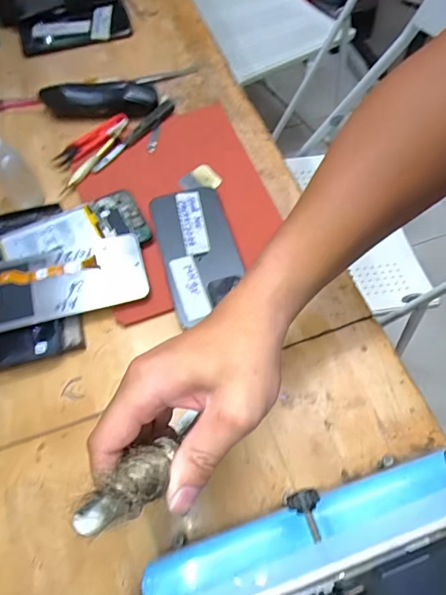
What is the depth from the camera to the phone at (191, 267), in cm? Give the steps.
Edges: (166, 194), (199, 322)
Real size across the line of sight ≈ 13.9 cm
Size in pixels = sqrt((199 - 166)^2 + (322 - 194)^2) = 132 px
Focal length ≈ 420 px
Depth = focal length * real size / size in pixels = 420 * 13.9 / 132 = 44.2 cm
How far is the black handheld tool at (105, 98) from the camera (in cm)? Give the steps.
Edges: (40, 101), (158, 98)
Real size across the line of sight ≈ 14.5 cm
Size in pixels = sqrt((158 - 40)^2 + (101 - 98)^2) = 118 px
Depth = focal length * real size / size in pixels = 420 * 14.5 / 118 = 51.6 cm
